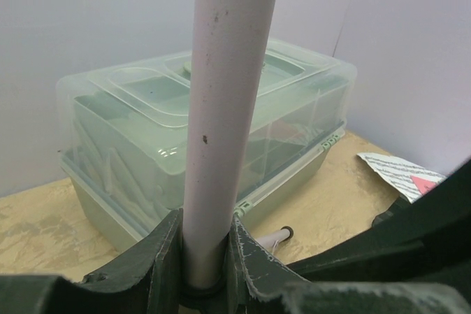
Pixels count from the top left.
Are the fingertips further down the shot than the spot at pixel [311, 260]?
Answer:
No.
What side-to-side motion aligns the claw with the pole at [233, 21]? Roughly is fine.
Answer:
About 10 mm to the right, I think.
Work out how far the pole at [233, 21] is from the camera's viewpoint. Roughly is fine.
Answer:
I'd say 70 mm.
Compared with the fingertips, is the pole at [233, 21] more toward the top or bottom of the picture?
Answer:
The pole at [233, 21] is closer to the top edge than the fingertips.
